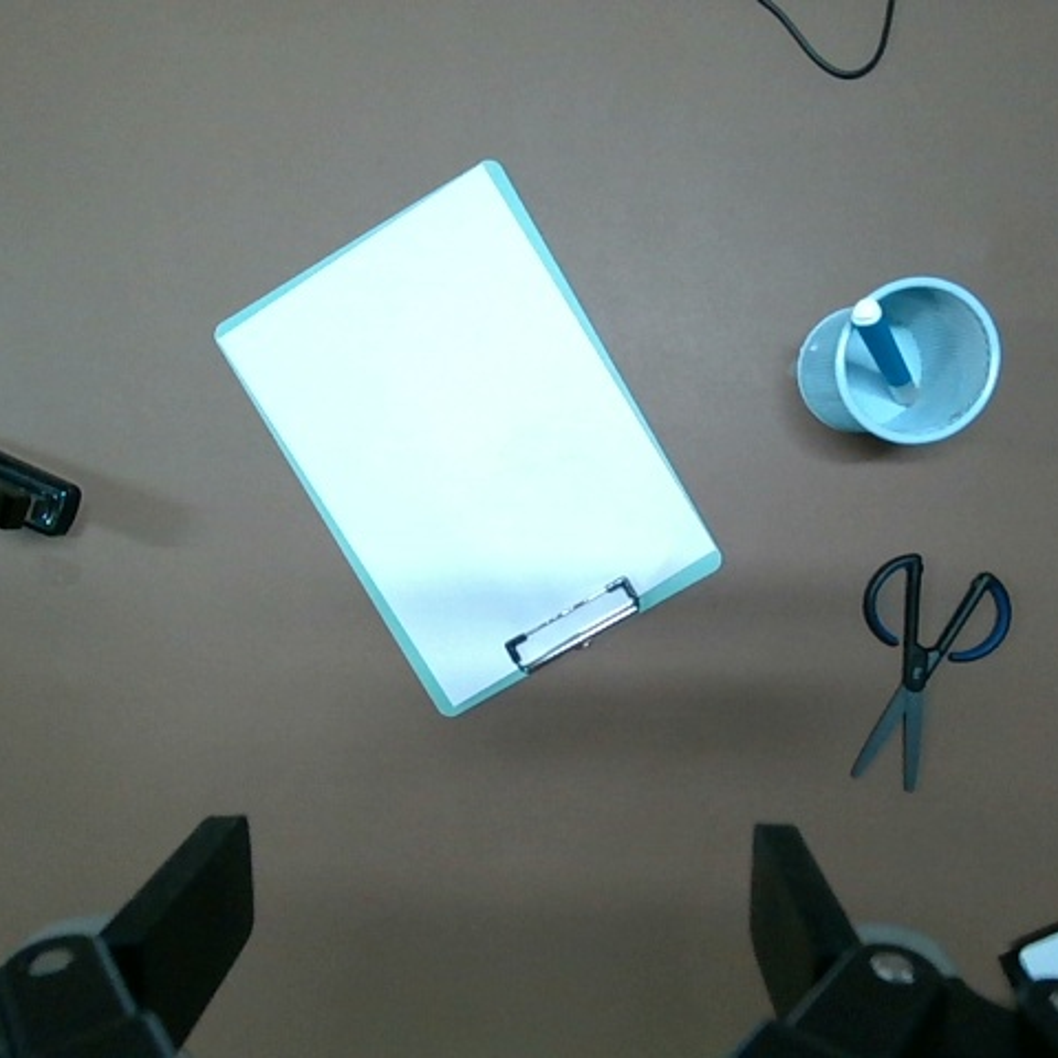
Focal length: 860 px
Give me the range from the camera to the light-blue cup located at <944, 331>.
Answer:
I'd estimate 50.2 cm.
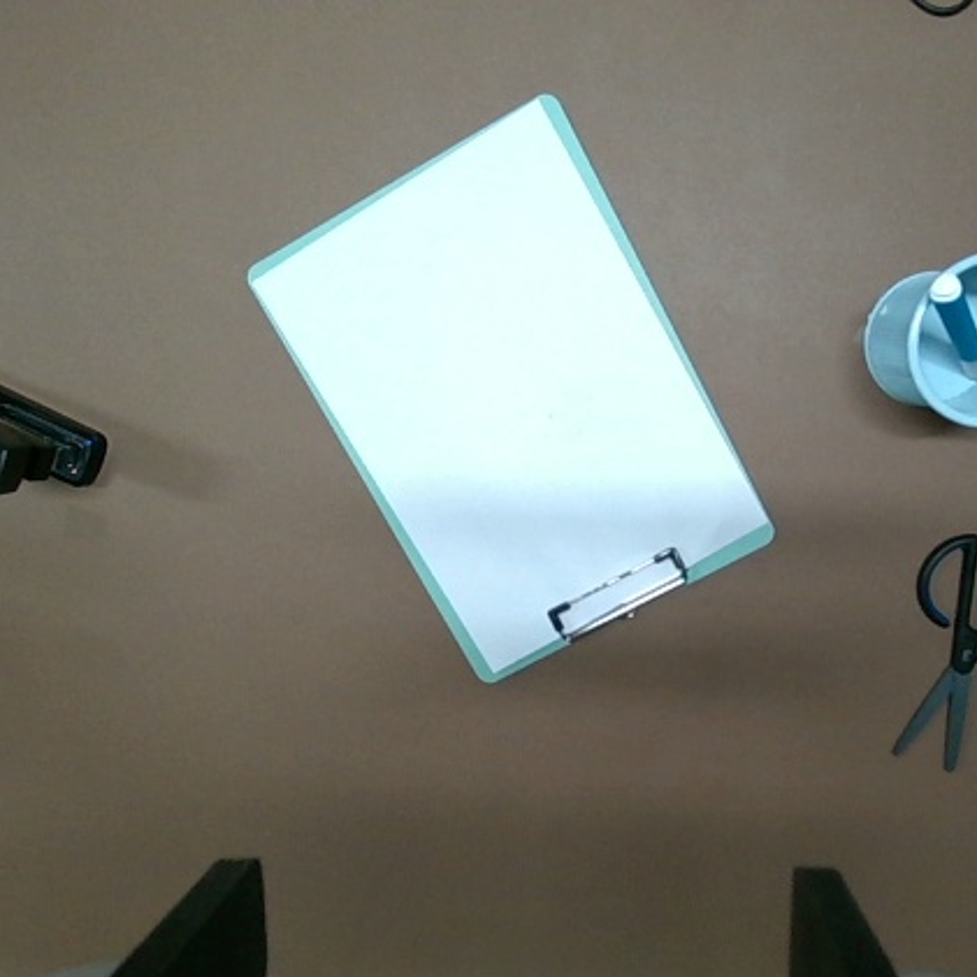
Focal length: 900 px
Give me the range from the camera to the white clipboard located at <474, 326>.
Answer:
I'd estimate 56.4 cm.
